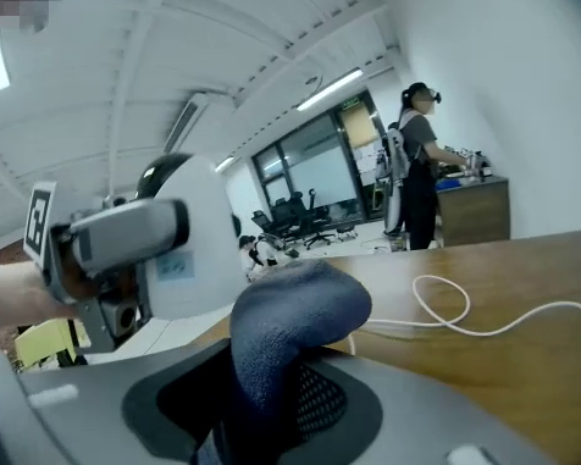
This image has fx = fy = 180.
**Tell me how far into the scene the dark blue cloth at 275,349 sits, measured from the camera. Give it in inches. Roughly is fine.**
3

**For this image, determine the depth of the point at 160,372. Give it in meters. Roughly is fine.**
0.05

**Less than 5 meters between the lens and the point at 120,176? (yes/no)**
Yes

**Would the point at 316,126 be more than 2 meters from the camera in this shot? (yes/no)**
Yes

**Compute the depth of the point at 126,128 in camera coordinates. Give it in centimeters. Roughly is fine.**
196

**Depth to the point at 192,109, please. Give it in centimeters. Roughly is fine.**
207

